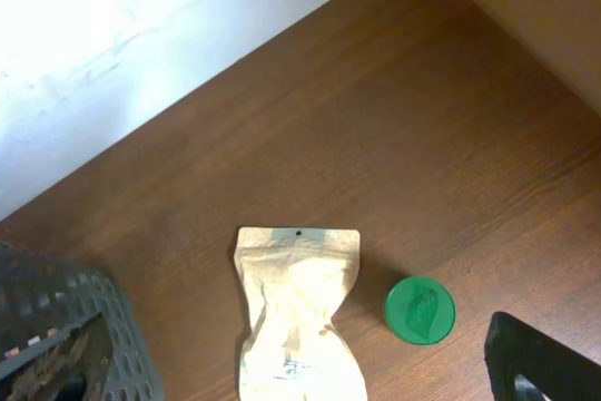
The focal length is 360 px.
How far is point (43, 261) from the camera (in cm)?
36.5
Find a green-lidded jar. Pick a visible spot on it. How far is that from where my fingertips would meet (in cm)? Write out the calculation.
Where the fingertips would meet: at (301, 332), depth: about 9.5 cm
Green-lidded jar: at (420, 310), depth: about 34.7 cm
Forward = object depth - fingertip depth = 34.7 - 9.5 = 25.2 cm
Right of the fingertips: about 11.4 cm
Down from the fingertips: about 7.2 cm
Straight-line distance = sqrt(forward^2 + right^2 + down^2) = sqrt(25.2^2 + 11.4^2 + 7.2^2) = 28.6 cm
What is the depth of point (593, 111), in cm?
45.1
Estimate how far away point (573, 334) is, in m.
0.39
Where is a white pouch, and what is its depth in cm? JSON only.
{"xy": [299, 323], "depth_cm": 40.5}
